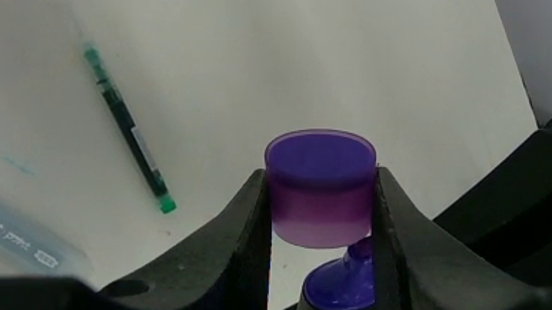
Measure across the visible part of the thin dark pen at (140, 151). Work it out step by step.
Real size ≈ 11.5 cm
Edge pixels: (86, 45), (170, 210)
Size in pixels = √((170 - 86)² + (210 - 45)²) = 185 px
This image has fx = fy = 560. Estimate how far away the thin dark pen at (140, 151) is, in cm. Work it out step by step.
Depth = focal length · real size / size in pixels = 560 · 11.5 / 185 = 34.8 cm
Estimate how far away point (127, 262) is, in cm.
34.0
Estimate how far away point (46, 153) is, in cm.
31.8
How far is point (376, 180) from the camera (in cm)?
13.4
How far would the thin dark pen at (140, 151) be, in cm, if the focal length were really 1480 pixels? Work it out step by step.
Depth = focal length · real size / size in pixels = 1480 · 11.5 / 185 = 92.0 cm
